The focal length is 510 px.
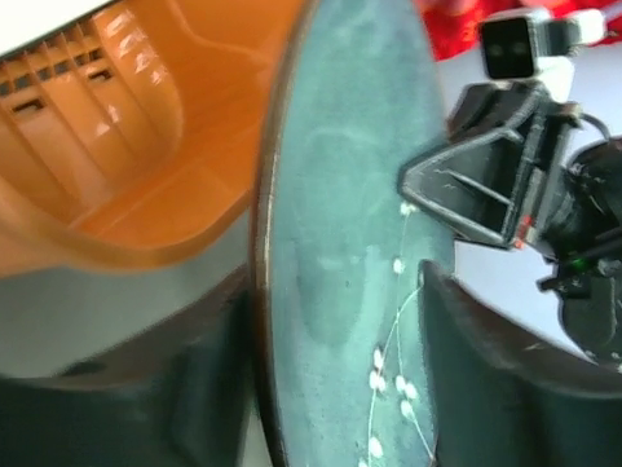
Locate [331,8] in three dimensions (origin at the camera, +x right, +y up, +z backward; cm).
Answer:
(0.6, 6.9, -15.1)

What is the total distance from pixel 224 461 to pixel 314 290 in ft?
0.262

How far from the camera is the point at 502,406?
0.067m

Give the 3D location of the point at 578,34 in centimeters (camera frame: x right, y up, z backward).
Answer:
(17.5, 13.0, -31.3)

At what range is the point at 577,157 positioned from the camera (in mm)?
349

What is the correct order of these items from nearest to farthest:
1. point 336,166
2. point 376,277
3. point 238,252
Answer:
point 336,166
point 376,277
point 238,252

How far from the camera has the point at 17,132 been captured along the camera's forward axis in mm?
309

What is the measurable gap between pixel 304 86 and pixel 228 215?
0.095 meters

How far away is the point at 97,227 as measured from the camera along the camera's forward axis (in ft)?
1.093

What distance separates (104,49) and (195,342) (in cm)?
34.4

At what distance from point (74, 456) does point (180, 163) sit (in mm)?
351

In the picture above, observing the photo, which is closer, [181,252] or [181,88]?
[181,252]

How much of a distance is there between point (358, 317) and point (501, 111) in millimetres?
160

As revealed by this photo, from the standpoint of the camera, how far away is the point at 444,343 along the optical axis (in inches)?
4.09

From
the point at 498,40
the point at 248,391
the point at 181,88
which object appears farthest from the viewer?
the point at 181,88

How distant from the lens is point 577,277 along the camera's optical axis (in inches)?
13.51

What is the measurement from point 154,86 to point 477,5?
1.087 feet

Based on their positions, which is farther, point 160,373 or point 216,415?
point 216,415

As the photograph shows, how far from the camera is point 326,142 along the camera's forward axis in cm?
17.3

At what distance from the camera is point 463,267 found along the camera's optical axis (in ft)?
2.507

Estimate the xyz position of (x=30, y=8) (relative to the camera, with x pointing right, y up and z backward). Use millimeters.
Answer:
(-169, 136, -303)

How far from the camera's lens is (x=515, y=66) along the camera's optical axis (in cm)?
32.3

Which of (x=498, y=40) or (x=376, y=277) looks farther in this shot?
(x=498, y=40)
